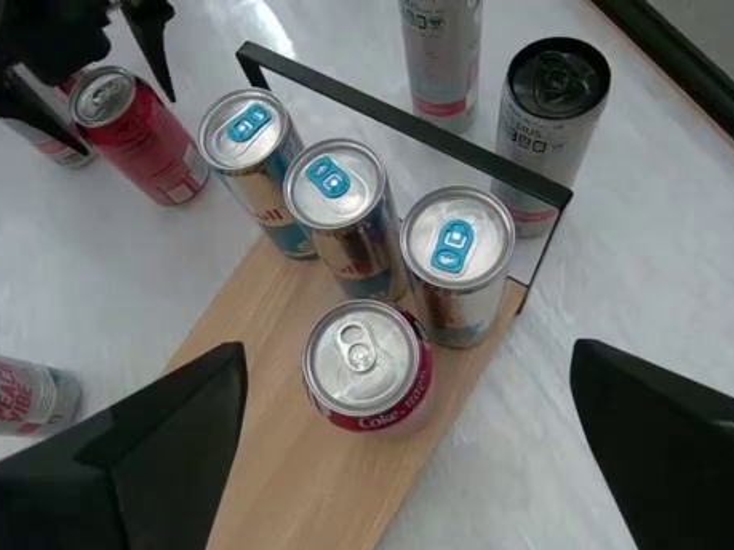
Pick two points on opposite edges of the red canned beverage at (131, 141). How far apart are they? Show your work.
True size: about 6.0 cm
Edge pixels: (111, 160), (168, 109)
Size in the image = sqrt((168 - 111)^2 + (160 - 109)^2) = 76 px
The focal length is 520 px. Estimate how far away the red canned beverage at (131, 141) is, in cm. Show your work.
Depth = focal length * true size / size in the image = 520 * 6.0 / 76 = 41.1 cm
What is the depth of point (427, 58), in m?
0.373
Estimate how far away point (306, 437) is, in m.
0.353
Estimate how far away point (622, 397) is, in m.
0.092
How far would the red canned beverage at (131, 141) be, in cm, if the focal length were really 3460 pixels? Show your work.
Depth = focal length * true size / size in the image = 3460 * 6.0 / 76 = 273.2 cm
